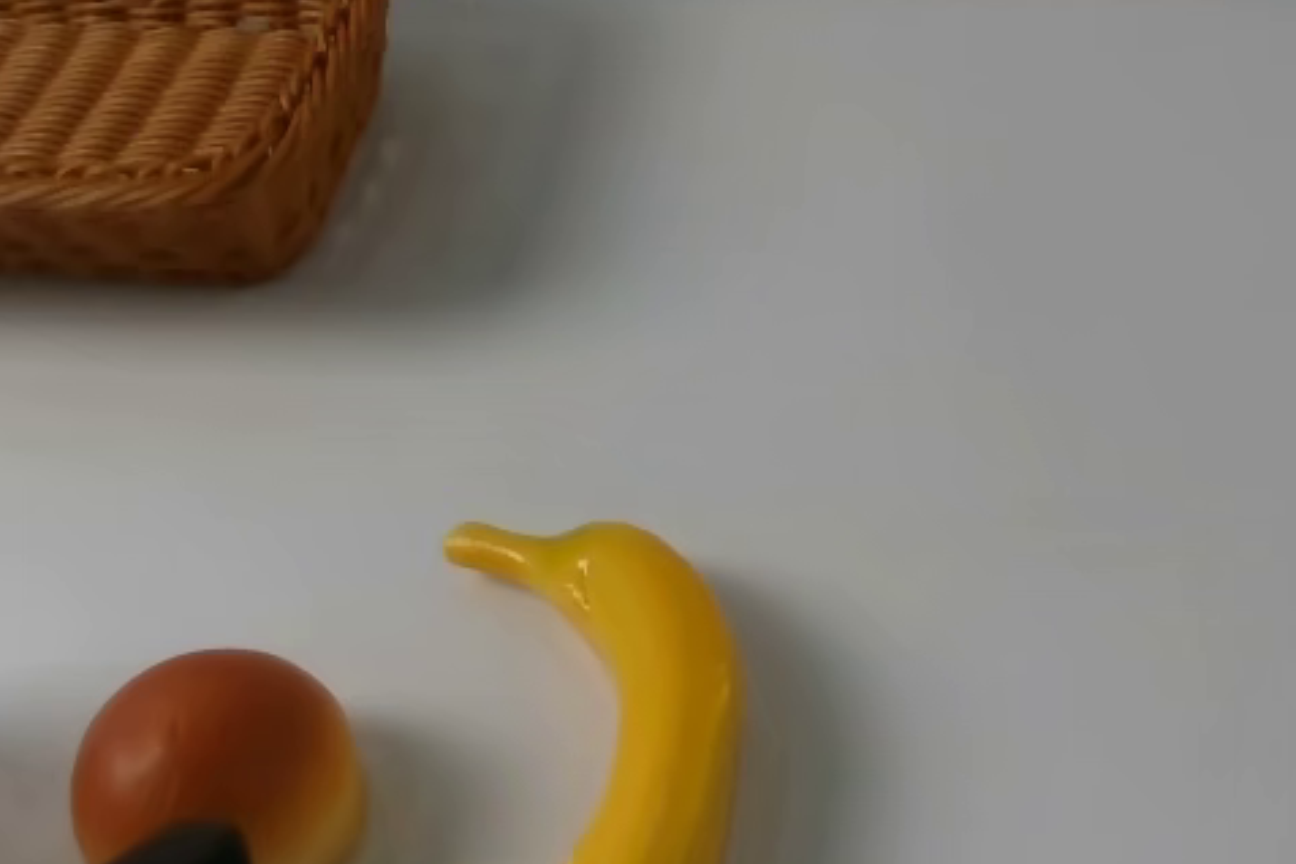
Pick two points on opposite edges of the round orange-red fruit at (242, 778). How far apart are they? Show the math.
Real size ≈ 6.6 cm
Endpoints: (86, 738), (365, 810)
Size in the image = √((365 − 86)² + (810 − 738)²) = 288 px
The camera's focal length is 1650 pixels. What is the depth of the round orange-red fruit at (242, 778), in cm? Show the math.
Distance = focal length × real size ÷ size in the image = 1650 × 6.6 ÷ 288 = 37.8 cm
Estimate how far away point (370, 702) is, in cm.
44.6
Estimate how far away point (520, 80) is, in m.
0.632
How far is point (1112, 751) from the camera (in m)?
0.428
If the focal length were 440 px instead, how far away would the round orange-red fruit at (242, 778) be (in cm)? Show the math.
Distance = focal length × real size ÷ size in the image = 440 × 6.6 ÷ 288 = 10.1 cm
